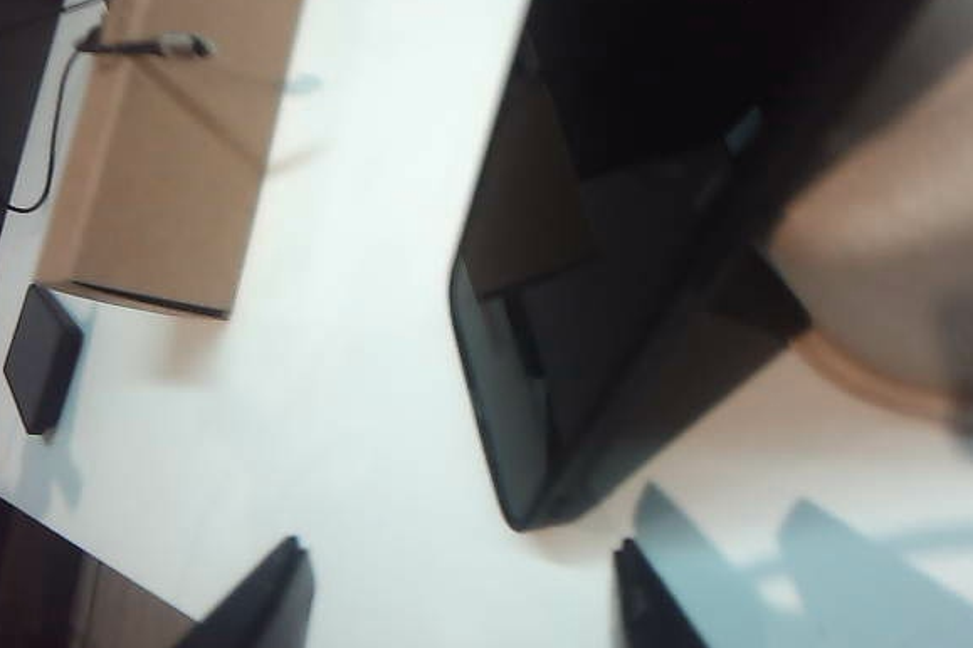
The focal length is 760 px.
end effector approach distance the cardboard box at (168, 146) (cm) = 24.6
side shift to align with the cardboard box at (168, 146) (cm) = left by 15.5
